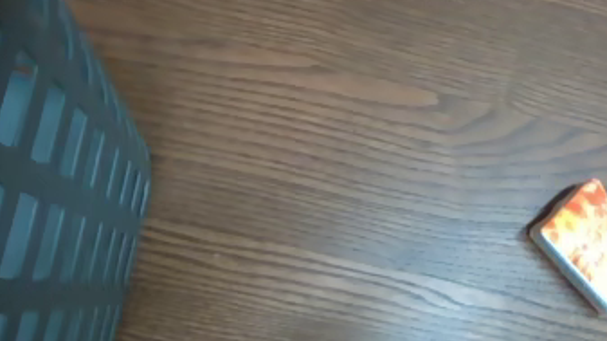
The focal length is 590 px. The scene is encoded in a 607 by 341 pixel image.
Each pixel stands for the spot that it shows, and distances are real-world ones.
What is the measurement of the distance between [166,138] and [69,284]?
16.1cm

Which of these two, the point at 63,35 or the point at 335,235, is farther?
the point at 335,235

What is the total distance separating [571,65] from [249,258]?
258 millimetres

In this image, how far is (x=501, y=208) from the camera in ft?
1.227

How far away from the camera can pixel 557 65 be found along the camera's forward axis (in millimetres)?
394

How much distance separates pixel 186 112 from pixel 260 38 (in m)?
0.069

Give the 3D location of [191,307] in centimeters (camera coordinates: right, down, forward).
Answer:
(-6.7, 8.4, 37.1)

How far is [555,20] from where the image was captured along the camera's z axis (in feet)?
1.318

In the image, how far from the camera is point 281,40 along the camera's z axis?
40.7cm

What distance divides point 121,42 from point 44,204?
0.224 meters

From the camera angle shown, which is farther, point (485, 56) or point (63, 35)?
point (485, 56)

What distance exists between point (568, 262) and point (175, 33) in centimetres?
29.4

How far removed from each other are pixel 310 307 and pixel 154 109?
161mm

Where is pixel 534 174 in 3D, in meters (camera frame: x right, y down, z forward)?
(0.156, 0.002, 0.378)

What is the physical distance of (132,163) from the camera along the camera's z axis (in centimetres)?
32.3

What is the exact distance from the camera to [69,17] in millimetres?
216

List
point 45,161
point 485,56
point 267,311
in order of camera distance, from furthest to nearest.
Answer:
point 485,56, point 267,311, point 45,161

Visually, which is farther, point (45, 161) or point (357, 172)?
point (357, 172)

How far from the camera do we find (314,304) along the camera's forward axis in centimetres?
36.7

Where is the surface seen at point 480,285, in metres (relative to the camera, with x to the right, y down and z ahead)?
(0.114, 0.075, 0.363)

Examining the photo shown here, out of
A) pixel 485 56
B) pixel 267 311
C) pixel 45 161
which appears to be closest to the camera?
pixel 45 161

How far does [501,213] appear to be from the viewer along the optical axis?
0.373 meters

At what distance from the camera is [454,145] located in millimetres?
385
